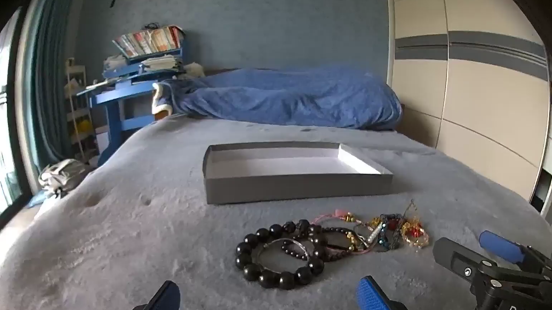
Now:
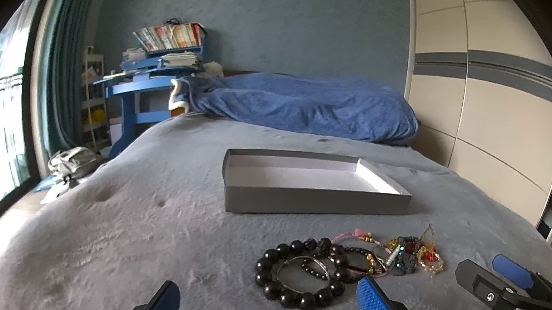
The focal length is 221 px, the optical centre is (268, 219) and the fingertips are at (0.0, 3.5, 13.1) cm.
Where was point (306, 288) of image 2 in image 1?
[286, 268]
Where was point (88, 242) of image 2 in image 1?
[80, 244]
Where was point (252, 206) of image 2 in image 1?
[233, 196]
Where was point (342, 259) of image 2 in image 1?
[321, 238]
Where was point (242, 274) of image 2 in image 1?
[223, 260]
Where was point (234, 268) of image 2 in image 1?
[216, 255]
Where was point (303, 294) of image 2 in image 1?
[281, 273]
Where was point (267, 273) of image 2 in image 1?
[246, 257]
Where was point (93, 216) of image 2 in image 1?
[84, 219]
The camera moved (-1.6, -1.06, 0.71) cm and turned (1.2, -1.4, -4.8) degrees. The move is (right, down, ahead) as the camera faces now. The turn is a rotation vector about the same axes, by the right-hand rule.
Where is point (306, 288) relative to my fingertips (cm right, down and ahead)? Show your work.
Match in image 1: (286, 268)
Lens distortion: too large to triangulate
Depth by eye ≈ 18.0 cm
Right of the camera ≈ 3.2 cm
Down from the camera ≈ 5.8 cm
Offset = (right, down, depth) − fingertips = (3.2, 5.8, 18.0) − (0.0, 3.5, 13.1) = (3.2, 2.3, 4.9) cm
If I closed now, would that point be between the fingertips? no
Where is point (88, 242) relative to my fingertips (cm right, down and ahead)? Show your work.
Match in image 1: (80, 244)
Lens distortion: too large to triangulate
Depth by eye ≈ 18.6 cm
Right of the camera ≈ -20.3 cm
Down from the camera ≈ 2.5 cm
Offset = (right, down, depth) − fingertips = (-20.3, 2.5, 18.6) − (0.0, 3.5, 13.1) = (-20.3, -1.0, 5.5) cm
If I closed now, would that point be between the fingertips? no
